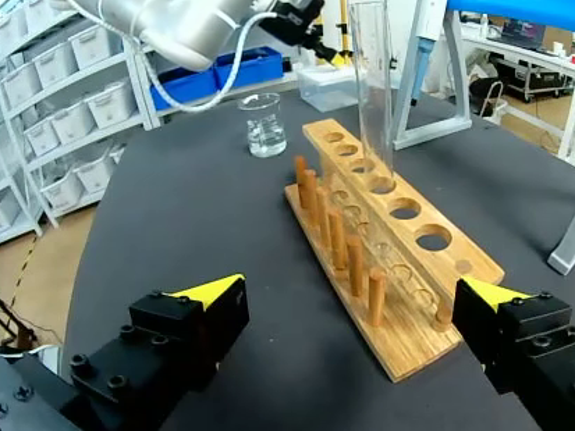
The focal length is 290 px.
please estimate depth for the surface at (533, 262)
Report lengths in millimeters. 198 mm
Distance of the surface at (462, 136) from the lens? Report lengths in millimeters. 388 mm
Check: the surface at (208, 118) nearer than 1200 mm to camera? yes
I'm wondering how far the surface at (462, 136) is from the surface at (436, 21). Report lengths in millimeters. 204 mm
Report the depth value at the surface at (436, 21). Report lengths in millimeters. 250 mm
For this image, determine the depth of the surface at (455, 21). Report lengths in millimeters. 290 mm
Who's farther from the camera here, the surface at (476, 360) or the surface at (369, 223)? the surface at (369, 223)
